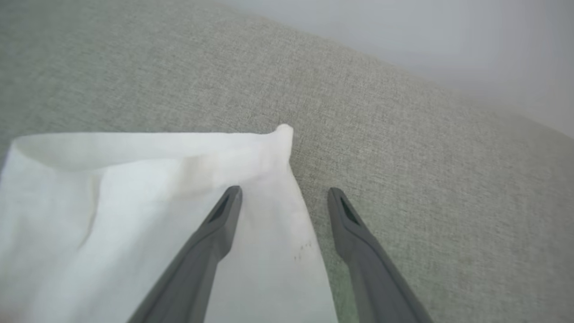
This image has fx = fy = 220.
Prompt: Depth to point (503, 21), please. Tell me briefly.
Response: Looks like 0.216 meters.

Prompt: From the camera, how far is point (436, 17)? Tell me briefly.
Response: Maybe 0.236 meters.

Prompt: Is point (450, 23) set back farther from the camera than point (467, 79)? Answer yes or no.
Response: no

